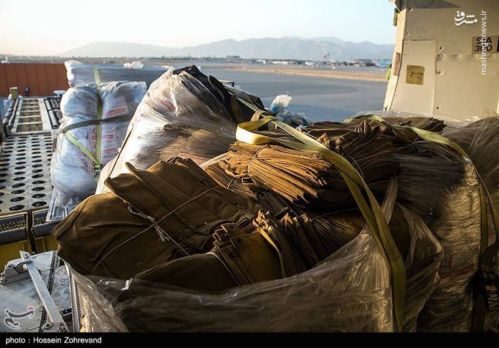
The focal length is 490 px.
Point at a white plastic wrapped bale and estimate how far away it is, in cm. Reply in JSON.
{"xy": [173, 126], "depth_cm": 299.9}
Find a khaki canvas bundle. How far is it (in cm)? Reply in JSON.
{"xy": [148, 220], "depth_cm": 184.4}
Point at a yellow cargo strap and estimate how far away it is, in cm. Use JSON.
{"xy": [355, 190], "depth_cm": 186.8}
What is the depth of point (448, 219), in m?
2.21
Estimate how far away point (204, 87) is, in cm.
319.5
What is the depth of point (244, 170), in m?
2.21
